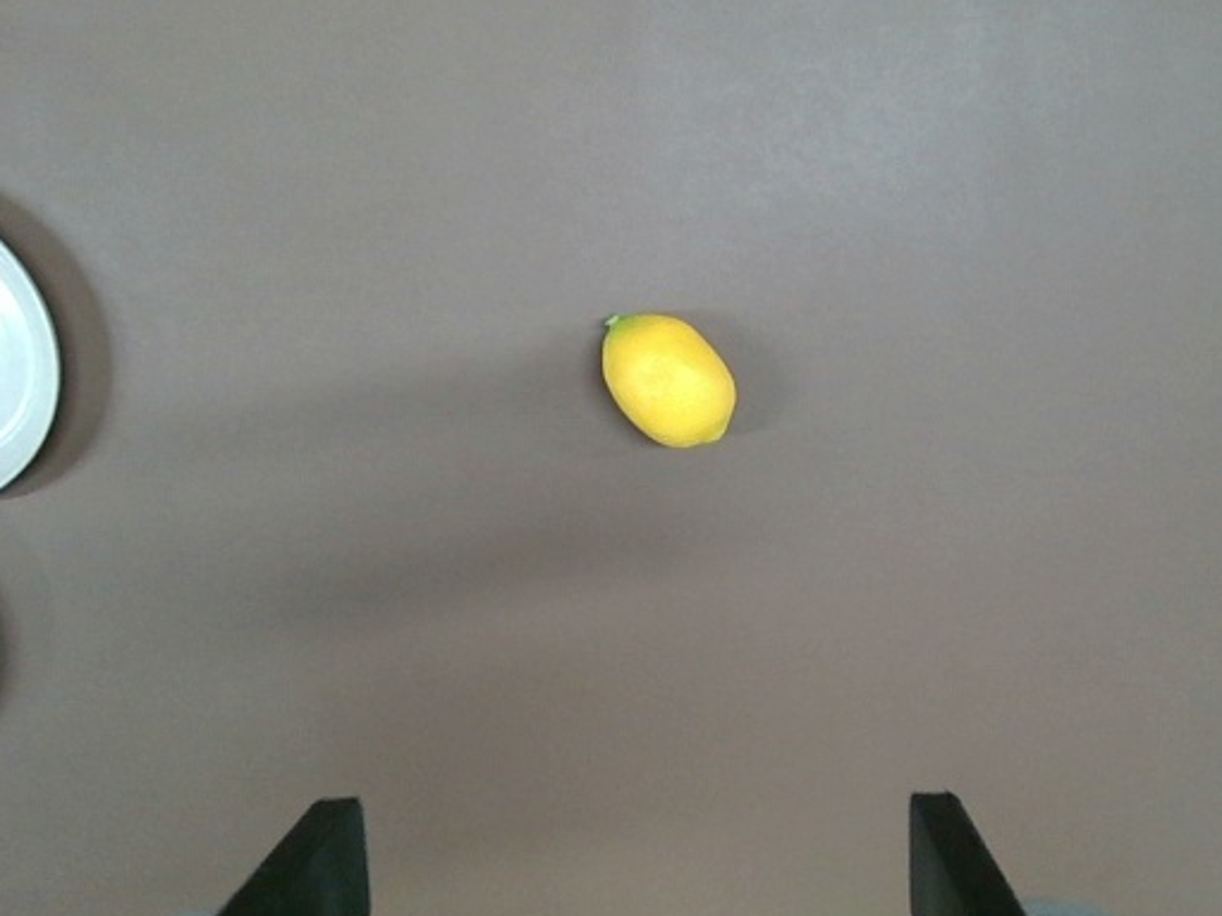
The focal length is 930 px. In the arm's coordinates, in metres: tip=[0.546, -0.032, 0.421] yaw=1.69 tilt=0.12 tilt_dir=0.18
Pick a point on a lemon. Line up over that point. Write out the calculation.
Lemon: at (673, 386)
Where the gripper would land: (670, 421)
Offset right in the image ≈ 0.002 m
Offset up in the image ≈ 0.021 m
Image right, in the arm's axes = (cos(yaw), sin(yaw)) = (cos(1.69), sin(1.69)) = (-0.119, 0.993)
Image up, in the arm's axes = (-sin(yaw), cos(yaw)) = (-0.993, -0.119)
Move = offset right * image right + offset up * image up = 0.002 * (-0.119, 0.993) + 0.021 * (-0.993, -0.119) = (-0.021, -0.001) m
Goal = tip + move = (0.546, -0.032) + (-0.021, -0.001) = (0.525, -0.033) m
Length of the move = sqrt((-0.021)^2 + (-0.001)^2) = 0.021 m
Lined up before moving (within 0.02 m)? 0.021 >= 0.02, so no
